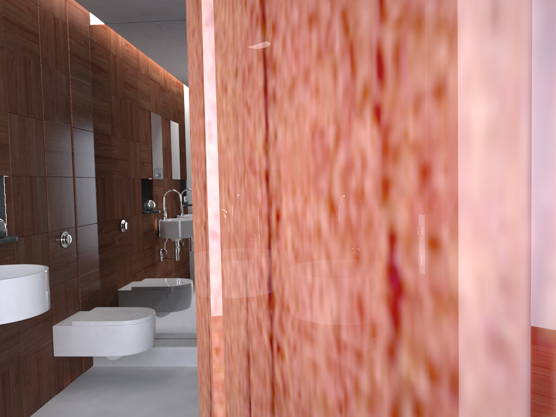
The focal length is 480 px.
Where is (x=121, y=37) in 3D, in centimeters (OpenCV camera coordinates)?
(-107, -117, 328)

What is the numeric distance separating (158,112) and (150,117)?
0.20 feet

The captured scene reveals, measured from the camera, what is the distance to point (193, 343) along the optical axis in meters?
3.27

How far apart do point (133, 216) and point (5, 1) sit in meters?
1.49

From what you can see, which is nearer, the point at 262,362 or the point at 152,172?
the point at 262,362

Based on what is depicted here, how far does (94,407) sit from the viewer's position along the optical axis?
8.66 feet

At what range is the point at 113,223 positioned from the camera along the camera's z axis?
3.36 m

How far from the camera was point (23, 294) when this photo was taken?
1.86m

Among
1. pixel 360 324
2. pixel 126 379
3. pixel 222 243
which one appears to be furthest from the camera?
pixel 126 379

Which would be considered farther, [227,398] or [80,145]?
[80,145]

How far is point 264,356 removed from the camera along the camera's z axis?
0.37m

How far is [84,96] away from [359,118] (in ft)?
11.0

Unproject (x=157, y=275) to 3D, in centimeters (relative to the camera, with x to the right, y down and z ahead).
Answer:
(-84, 46, 336)

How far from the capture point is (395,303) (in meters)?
0.20

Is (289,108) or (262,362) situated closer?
(289,108)

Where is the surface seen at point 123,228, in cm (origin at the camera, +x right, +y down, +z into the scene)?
(-108, 14, 336)

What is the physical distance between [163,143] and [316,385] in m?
3.18

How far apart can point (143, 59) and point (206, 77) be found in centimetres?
303

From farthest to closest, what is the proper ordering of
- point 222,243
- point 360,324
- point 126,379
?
point 126,379 > point 222,243 > point 360,324

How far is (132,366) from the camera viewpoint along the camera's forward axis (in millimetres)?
3230

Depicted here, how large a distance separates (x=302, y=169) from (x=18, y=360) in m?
2.67

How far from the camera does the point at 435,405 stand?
18 cm

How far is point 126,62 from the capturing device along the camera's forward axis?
329cm
